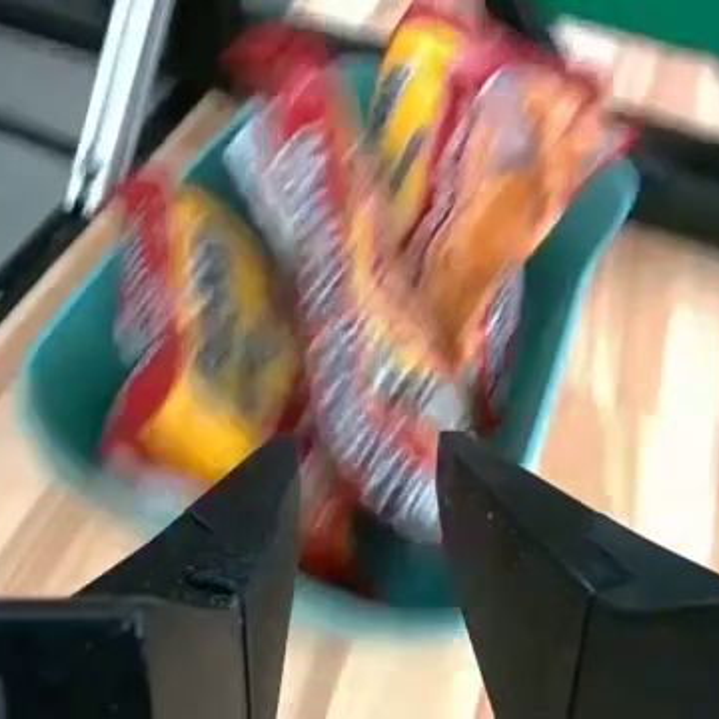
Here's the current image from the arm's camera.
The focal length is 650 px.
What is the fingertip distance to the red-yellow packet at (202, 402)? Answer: 0.062 m
